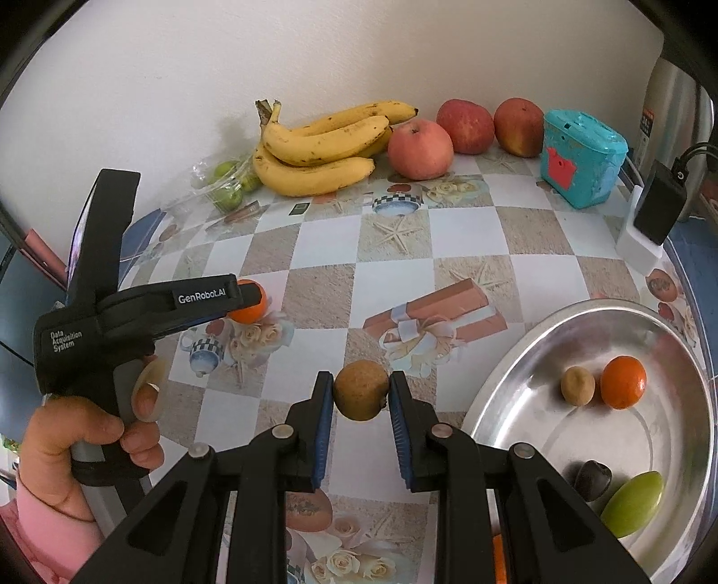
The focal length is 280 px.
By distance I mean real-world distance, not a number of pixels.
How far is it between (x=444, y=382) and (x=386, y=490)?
0.266 feet

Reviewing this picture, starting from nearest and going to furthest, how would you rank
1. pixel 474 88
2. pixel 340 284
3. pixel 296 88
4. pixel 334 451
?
pixel 334 451
pixel 340 284
pixel 474 88
pixel 296 88

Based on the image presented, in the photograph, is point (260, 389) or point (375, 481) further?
point (260, 389)

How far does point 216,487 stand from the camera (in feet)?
0.202

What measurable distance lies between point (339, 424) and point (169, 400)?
7.50 inches

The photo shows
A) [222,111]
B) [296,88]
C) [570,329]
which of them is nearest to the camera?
[570,329]

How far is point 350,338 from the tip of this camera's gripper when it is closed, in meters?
0.081

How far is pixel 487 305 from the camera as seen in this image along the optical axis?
189 mm

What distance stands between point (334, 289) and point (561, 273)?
0.196 meters

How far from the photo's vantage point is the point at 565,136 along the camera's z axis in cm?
16.3

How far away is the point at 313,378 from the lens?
0.657 ft

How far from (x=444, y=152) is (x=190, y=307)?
0.265 metres

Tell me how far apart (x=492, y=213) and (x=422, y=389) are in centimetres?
17.6

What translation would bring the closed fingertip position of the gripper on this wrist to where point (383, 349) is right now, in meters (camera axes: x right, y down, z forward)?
(0.018, -0.007, 0.067)

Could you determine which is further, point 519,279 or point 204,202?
point 204,202

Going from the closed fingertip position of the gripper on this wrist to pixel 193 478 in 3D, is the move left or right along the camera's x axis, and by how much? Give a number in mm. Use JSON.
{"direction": "left", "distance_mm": 46}

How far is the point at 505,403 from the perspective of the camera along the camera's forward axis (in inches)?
5.53

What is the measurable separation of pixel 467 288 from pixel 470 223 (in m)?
0.072

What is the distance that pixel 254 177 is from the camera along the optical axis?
34.9 cm

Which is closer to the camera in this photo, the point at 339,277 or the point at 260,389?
the point at 260,389

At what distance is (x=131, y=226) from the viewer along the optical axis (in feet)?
1.807

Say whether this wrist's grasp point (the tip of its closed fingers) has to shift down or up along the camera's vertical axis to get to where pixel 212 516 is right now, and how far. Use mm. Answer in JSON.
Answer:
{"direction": "down", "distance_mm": 20}

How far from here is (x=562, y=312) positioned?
0.451 ft

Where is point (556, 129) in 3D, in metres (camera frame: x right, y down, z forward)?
(0.190, -0.172, 0.169)

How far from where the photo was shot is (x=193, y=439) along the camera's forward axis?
198 millimetres

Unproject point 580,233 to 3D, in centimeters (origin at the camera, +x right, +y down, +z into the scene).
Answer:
(21.4, -7.3, 19.3)

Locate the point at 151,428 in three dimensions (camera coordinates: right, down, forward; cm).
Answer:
(-11.3, 6.6, 10.9)
